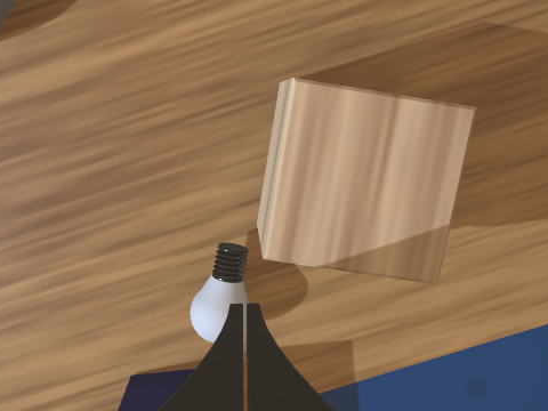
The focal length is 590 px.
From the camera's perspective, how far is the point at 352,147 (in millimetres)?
171

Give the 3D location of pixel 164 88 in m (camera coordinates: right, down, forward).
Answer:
(-0.040, -0.043, 0.217)

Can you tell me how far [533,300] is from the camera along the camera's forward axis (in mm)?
241

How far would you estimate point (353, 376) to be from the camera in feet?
0.795

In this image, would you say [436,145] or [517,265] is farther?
[517,265]

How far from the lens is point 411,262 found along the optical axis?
0.179 meters

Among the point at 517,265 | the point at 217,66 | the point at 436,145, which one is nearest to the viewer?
the point at 436,145

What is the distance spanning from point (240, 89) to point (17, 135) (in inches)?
3.34

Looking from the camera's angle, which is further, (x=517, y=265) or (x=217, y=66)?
(x=517, y=265)

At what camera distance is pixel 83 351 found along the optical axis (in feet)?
0.765

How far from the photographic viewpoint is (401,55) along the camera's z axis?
0.221m

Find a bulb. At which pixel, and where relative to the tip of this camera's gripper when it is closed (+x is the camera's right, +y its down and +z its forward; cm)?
(220, 292), offset (-1.1, -0.3, 4.6)

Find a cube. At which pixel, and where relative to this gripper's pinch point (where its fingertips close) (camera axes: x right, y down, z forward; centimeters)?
(362, 179), offset (3.4, -4.2, 0.6)

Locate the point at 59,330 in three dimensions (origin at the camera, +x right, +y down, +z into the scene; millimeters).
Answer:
(-85, 50, 231)

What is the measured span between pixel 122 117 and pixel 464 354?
165 millimetres

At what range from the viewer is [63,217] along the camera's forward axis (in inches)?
8.79

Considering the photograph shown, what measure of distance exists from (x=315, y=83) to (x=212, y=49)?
0.063m

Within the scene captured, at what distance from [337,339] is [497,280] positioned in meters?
0.068

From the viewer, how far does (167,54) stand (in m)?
0.215
